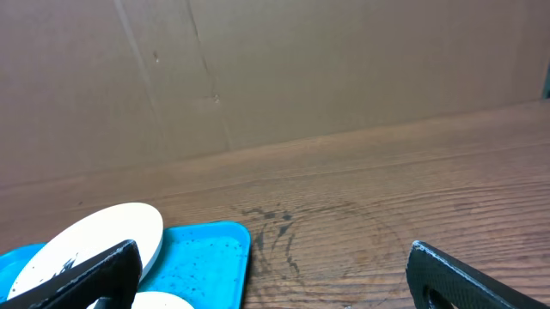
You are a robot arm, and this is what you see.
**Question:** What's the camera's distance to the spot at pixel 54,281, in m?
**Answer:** 0.064m

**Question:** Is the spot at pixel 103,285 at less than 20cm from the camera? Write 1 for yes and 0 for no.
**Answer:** 1

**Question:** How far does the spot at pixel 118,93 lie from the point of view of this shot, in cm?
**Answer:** 60.7cm

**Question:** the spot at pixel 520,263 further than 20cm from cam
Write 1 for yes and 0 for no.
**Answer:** 1

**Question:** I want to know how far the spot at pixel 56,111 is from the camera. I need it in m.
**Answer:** 0.638m

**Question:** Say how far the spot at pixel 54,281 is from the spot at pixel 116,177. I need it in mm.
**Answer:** 665mm

